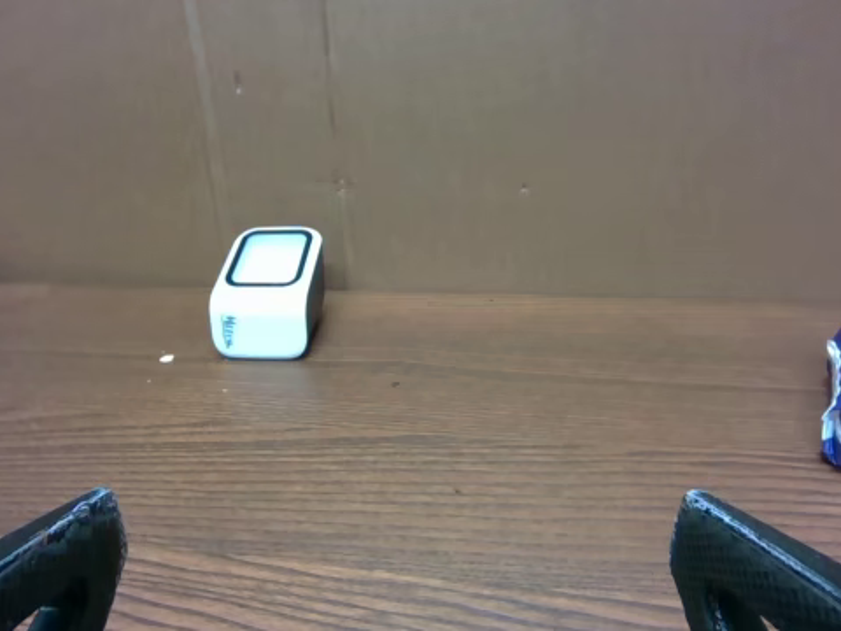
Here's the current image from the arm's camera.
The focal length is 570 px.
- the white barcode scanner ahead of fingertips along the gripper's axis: 15.8 inches.
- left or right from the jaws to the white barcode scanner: Left.
